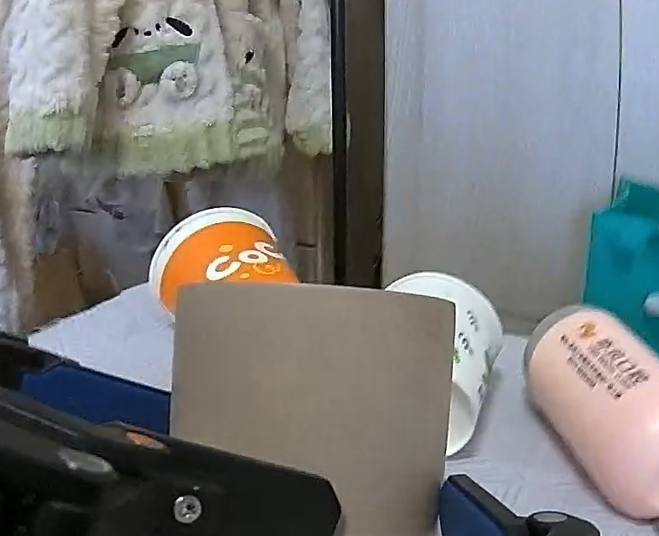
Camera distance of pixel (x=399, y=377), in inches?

It's roughly 4.8 inches from the lens.

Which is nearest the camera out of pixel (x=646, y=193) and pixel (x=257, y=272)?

Pixel (x=257, y=272) is nearer the lens.

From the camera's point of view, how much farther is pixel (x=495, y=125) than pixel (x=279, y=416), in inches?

That's about 30.7 inches.

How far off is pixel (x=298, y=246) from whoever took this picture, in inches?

It's 46.5 inches away.

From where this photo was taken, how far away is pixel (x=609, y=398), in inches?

I'd estimate 9.8 inches.

